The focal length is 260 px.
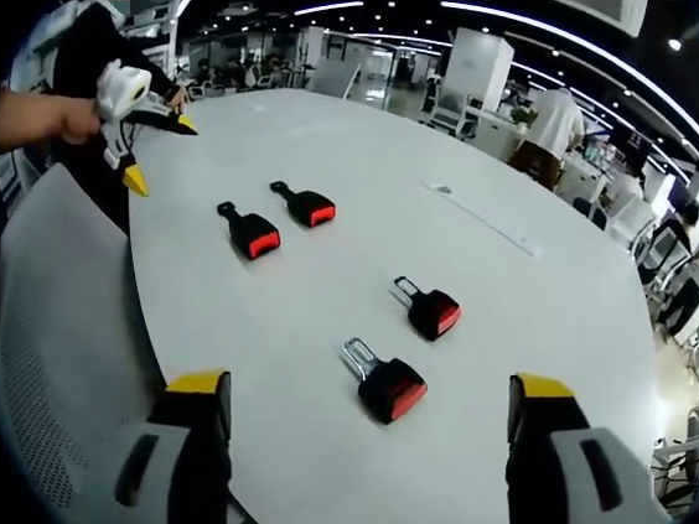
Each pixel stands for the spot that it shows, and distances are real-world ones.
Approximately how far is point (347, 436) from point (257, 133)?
81.1 centimetres

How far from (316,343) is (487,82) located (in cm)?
514.5

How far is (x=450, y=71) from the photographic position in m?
3.79

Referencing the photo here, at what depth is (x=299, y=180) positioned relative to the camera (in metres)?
0.50

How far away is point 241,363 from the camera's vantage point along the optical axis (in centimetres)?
22.5

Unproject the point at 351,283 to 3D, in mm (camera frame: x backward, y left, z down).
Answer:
(-320, -2, 26)

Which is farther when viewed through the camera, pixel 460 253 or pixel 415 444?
pixel 460 253

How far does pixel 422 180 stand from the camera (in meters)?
0.58

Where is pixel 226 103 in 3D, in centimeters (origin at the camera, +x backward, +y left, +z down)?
(-110.7, 66.9, -84.8)

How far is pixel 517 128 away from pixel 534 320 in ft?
9.75

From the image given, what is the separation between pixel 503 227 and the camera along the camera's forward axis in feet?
1.58

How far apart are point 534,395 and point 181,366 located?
0.917 feet

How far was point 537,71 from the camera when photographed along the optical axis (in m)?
3.53

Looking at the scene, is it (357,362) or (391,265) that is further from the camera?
(391,265)

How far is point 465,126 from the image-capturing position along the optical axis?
2.65 metres

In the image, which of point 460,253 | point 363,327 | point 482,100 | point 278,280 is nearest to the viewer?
point 363,327

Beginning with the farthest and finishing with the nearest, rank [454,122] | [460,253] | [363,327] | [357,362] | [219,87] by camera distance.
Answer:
[219,87], [454,122], [460,253], [363,327], [357,362]

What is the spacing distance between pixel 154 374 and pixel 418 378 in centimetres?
26.1

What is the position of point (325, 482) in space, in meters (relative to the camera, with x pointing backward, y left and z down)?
(-0.157, 0.021, 0.179)

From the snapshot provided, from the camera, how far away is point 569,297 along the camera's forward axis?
35.2 cm

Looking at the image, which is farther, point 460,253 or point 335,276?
point 460,253

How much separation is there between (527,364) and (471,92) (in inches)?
201.30

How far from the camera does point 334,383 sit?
8.90 inches
